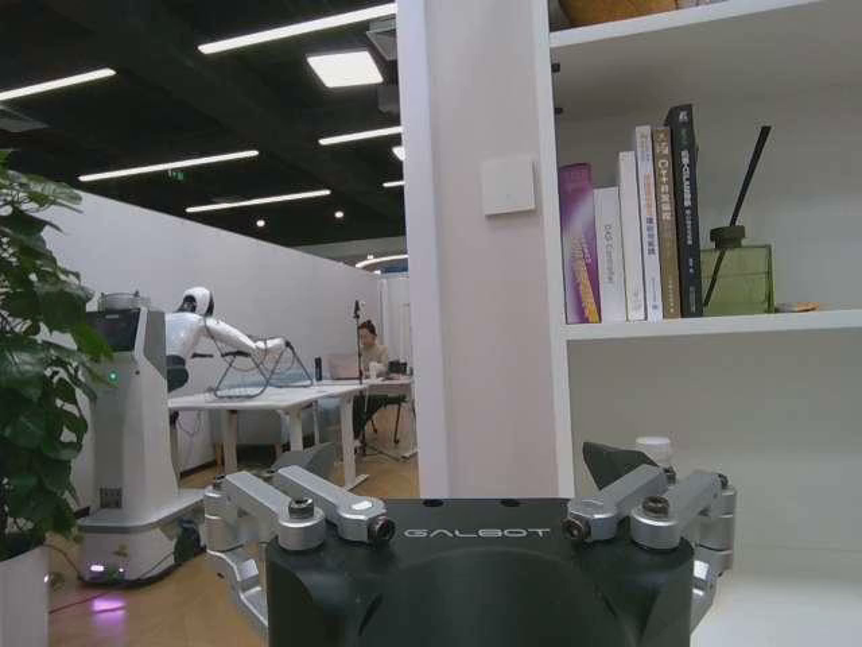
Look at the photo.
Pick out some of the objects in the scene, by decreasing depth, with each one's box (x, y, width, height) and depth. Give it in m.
white table: [318, 376, 100, 82]; 4.771 m
laptop: [327, 353, 31, 27]; 4.629 m
white table: [168, 383, 200, 106]; 3.250 m
white wall switch: [481, 155, 55, 61]; 0.882 m
green glass diffuser bottle: [700, 225, 74, 92]; 0.678 m
purple book: [559, 163, 42, 161]; 0.677 m
white book: [594, 187, 32, 135]; 0.668 m
white book: [617, 151, 28, 170]; 0.655 m
white book: [634, 125, 29, 196]; 0.650 m
brown book: [653, 127, 29, 191]; 0.646 m
black book: [665, 104, 38, 213]; 0.641 m

